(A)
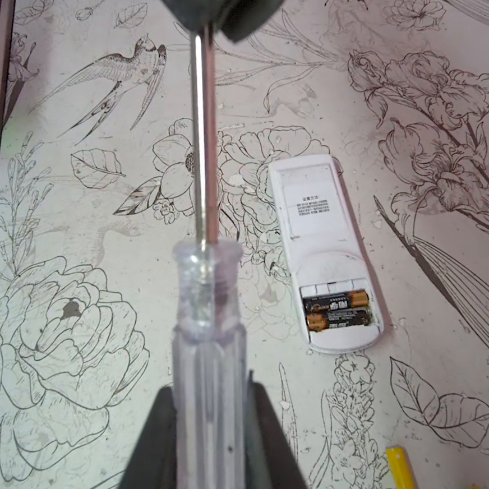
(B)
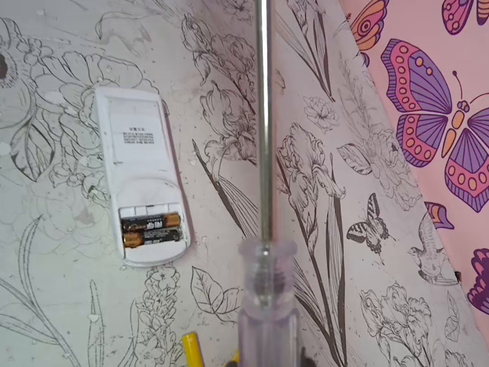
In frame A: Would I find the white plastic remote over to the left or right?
right

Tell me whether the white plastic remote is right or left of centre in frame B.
left

